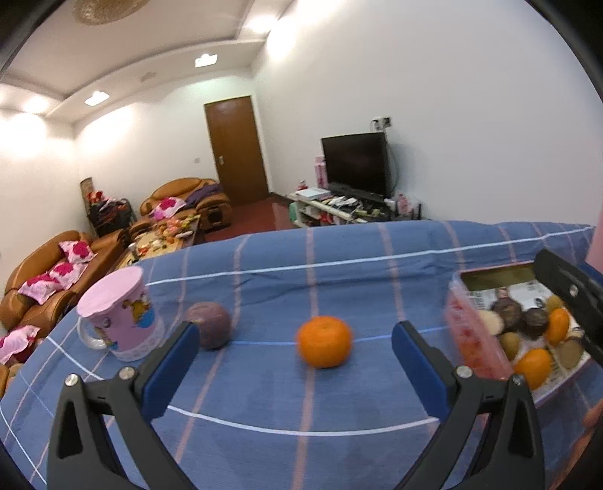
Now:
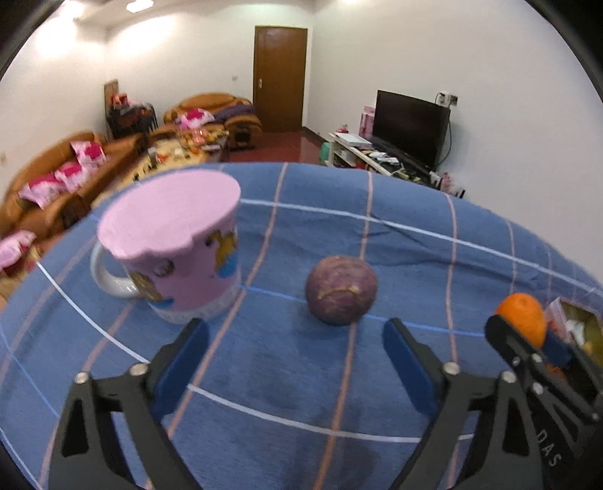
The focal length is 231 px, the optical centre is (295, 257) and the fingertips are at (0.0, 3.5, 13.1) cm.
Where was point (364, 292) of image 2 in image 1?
[207, 321]
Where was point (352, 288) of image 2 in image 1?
[197, 320]
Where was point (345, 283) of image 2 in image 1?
[193, 318]
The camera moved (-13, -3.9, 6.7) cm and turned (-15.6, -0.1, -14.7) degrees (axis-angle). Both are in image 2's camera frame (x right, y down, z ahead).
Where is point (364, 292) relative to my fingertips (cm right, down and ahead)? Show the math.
Same point in image 1: (207, 321)
Lens distortion: too large to triangulate
Estimated depth ≈ 13.7 cm
Right of the camera ≈ 4.3 cm
Down from the camera ≈ 2.2 cm
Offset = (right, down, depth) - fingertips = (4.3, 2.2, 13.7) - (0.0, 3.5, 13.1) = (4.3, -1.3, 0.6) cm
If I closed now, would that point be between the fingertips? maybe
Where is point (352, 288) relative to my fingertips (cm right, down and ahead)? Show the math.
Same point in image 1: (197, 320)
Lens distortion: too large to triangulate
Estimated depth ≈ 13.6 cm
Right of the camera = (x - centre x) * depth / focal length = (352 - 295) * 13.6 / 231 = 3.4 cm
Down from the camera = (y - centre y) * depth / focal length = (288 - 257) * 13.6 / 231 = 1.8 cm
Offset = (right, down, depth) - fingertips = (3.4, 1.8, 13.6) - (0.0, 3.5, 13.1) = (3.4, -1.7, 0.5) cm
If I closed now, would that point be between the fingertips? maybe
